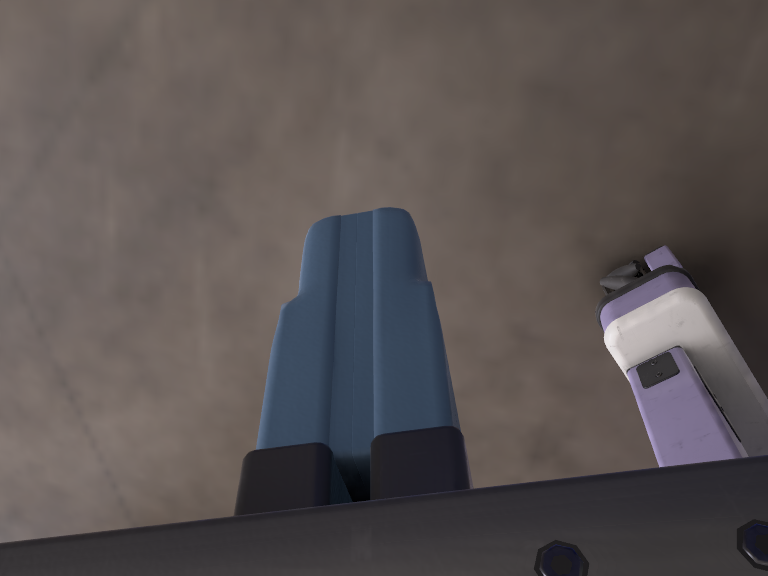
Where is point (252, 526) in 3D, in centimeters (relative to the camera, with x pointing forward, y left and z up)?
(6.7, 1.4, -2.5)

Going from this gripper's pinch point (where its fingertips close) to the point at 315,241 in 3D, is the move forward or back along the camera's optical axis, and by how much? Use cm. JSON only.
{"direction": "back", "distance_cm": 1.8}

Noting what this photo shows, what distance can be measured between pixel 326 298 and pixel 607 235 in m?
0.782

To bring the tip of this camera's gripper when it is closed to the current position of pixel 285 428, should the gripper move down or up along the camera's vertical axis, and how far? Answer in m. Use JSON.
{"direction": "down", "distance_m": 0.019}

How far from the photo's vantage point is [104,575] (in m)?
0.067

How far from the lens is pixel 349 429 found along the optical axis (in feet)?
0.273

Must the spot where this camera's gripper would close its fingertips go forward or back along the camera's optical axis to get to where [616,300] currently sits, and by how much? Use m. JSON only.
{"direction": "forward", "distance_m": 0.577}

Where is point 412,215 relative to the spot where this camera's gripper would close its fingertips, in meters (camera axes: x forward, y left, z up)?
(0.726, -0.039, 0.096)

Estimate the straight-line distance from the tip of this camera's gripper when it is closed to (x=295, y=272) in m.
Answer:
0.798

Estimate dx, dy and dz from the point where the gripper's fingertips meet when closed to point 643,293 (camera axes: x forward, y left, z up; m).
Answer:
(0.552, -0.277, -0.006)

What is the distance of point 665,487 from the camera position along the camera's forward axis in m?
0.062

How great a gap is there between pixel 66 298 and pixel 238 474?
394 millimetres

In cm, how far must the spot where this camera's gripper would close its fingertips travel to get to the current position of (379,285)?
3.0

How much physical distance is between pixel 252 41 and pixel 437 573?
2.758 ft

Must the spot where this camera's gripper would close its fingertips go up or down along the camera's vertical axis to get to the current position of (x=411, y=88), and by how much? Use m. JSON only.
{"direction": "up", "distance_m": 0.247}

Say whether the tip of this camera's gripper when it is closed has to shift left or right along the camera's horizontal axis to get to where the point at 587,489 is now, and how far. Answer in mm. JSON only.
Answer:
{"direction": "right", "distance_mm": 21}

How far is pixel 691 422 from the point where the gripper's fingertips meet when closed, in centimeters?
49.8

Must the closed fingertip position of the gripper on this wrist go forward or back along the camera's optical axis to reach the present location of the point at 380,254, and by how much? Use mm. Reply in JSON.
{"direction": "back", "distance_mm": 24}

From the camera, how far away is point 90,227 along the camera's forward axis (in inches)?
37.42

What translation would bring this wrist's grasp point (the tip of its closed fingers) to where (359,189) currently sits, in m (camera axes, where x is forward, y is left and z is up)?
(0.726, 0.031, 0.131)
